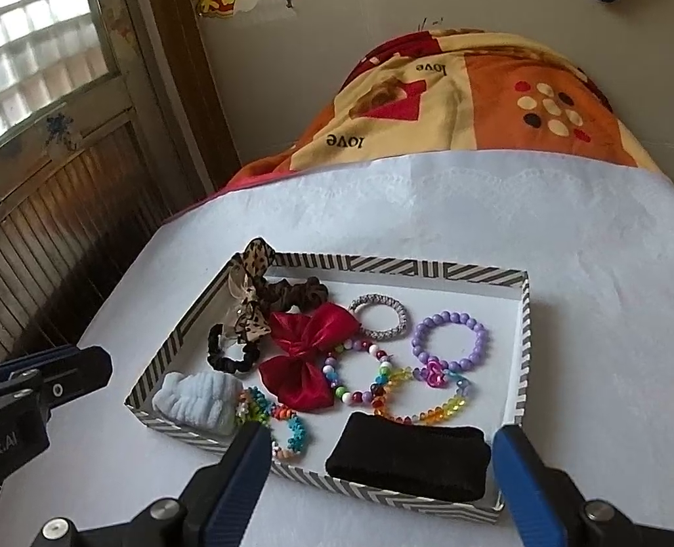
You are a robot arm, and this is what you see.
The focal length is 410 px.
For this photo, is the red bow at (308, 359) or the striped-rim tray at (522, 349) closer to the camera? striped-rim tray
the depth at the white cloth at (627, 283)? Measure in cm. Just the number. 34.7
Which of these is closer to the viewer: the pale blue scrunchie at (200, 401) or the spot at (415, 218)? pale blue scrunchie at (200, 401)
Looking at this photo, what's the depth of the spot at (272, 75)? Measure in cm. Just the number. 79.7
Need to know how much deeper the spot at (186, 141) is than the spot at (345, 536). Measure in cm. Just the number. 58.9
